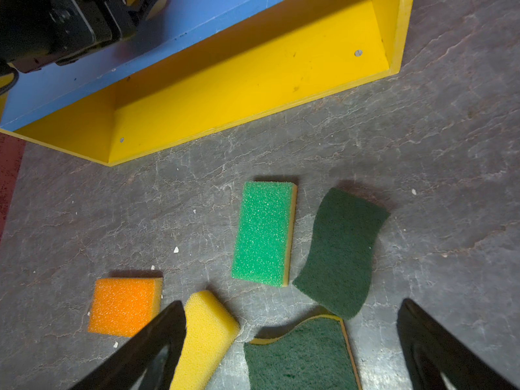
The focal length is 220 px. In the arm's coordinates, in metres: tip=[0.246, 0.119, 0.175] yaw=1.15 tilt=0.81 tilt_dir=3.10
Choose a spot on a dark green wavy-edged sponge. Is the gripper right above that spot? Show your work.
Dark green wavy-edged sponge: pixel (304, 360)
Where the gripper would land: (337, 280)
Gap right in the image ≈ -0.037 m
Gap up in the image ≈ -0.070 m
Image right, in the arm's axes = (cos(yaw), sin(yaw)) = (cos(1.15), sin(1.15)) = (0.408, 0.913)
Image up, in the arm's axes = (-sin(yaw), cos(yaw)) = (-0.913, 0.408)
Move = gap right * image right + gap up * image up = -0.037 * (0.408, 0.913) + (-0.070) * (-0.913, 0.408) = (0.049, -0.062) m
Goal = tip + move = (0.246, 0.119) + (0.049, -0.062) = (0.295, 0.057) m
Distance to move = sqrt(0.049^2 + (-0.062)^2) = 0.079 m
Lined up (within 0.02 m)? 0.079 >= 0.02, so no
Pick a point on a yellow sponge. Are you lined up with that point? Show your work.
Yellow sponge: pixel (213, 328)
Where the gripper would land: (337, 280)
Gap right in the image ≈ -0.144 m
Gap up in the image ≈ -0.052 m
Image right, in the arm's axes = (cos(yaw), sin(yaw)) = (cos(1.15), sin(1.15)) = (0.408, 0.913)
Image up, in the arm's axes = (-sin(yaw), cos(yaw)) = (-0.913, 0.408)
Move = gap right * image right + gap up * image up = -0.144 * (0.408, 0.913) + (-0.052) * (-0.913, 0.408) = (-0.011, -0.153) m
Goal = tip + move = (0.246, 0.119) + (-0.011, -0.153) = (0.235, -0.034) m
Distance to move = sqrt((-0.011)^2 + (-0.153)^2) = 0.153 m
Lined up (within 0.02 m)? 0.153 >= 0.02, so no
